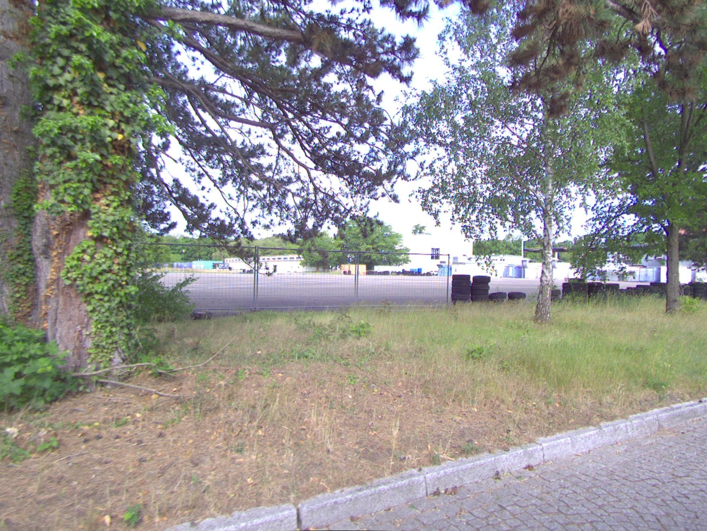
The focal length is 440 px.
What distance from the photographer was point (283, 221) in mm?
10927

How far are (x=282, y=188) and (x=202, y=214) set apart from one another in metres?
2.19

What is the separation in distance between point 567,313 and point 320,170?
7773mm

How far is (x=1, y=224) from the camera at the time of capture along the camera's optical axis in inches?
204

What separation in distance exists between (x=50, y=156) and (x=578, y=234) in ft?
55.2

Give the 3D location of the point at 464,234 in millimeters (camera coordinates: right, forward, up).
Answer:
(3078, 12141, 833)

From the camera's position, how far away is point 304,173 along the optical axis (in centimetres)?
1028

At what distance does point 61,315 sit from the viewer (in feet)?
12.2

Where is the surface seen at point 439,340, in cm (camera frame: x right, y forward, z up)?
(142, 719, -119)

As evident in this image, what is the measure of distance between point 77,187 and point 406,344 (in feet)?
15.6

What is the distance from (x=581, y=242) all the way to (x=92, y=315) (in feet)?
54.6

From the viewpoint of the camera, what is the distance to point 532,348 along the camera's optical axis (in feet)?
19.6

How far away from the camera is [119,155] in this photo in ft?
13.0

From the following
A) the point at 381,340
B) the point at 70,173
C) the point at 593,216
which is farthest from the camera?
the point at 593,216

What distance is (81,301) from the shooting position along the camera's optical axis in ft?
12.4

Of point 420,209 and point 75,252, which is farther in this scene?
point 420,209

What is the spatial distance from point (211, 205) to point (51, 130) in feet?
27.8

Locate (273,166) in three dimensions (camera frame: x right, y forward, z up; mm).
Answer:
(-1842, 10016, 2187)

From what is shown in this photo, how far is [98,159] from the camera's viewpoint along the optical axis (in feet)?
12.2

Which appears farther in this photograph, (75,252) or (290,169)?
(290,169)

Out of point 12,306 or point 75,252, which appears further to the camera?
point 12,306

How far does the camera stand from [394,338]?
7254 millimetres

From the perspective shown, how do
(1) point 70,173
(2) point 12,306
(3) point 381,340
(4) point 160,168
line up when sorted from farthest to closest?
(4) point 160,168 > (3) point 381,340 > (2) point 12,306 > (1) point 70,173
